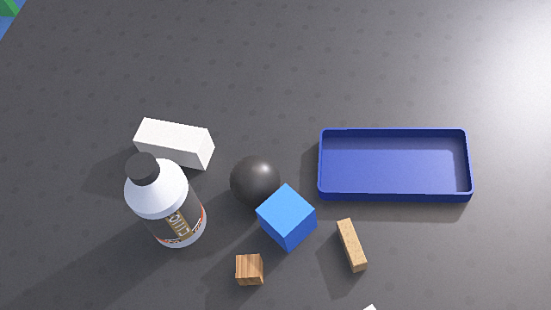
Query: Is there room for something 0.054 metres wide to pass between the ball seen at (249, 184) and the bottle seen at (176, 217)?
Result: No.
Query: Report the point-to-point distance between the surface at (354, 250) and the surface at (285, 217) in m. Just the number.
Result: 0.077
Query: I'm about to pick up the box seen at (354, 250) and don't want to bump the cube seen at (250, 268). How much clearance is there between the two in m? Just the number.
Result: 0.086
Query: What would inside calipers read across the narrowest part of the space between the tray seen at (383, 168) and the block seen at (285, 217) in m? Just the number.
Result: 0.026
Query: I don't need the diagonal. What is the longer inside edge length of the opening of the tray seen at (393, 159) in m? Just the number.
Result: 0.160
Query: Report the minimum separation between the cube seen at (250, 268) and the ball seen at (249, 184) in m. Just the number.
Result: 0.056
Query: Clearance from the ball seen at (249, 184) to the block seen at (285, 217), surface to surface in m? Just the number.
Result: 0.006
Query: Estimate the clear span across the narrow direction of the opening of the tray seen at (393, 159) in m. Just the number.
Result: 0.080
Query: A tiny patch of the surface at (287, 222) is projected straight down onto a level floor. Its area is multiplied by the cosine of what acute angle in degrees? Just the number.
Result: 0
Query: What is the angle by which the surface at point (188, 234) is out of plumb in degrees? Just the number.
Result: 0
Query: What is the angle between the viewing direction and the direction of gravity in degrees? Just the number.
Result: 32
